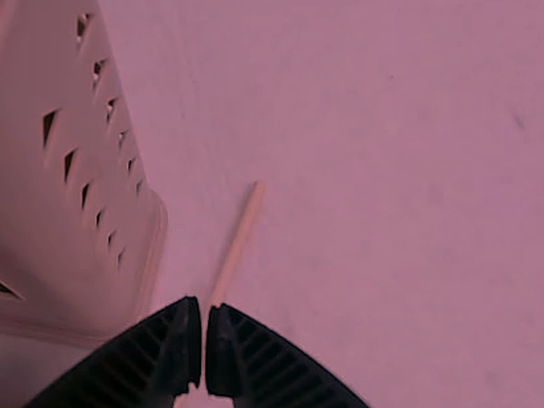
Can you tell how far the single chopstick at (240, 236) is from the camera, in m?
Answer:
0.253 m
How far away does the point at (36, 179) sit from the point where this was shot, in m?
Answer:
0.122 m
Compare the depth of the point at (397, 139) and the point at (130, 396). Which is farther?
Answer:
The point at (397, 139)
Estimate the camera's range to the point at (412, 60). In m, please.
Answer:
0.292 m
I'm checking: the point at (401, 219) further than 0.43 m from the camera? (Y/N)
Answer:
N
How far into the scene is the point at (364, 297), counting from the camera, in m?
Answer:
0.244 m
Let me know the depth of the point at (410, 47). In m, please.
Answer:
0.295 m
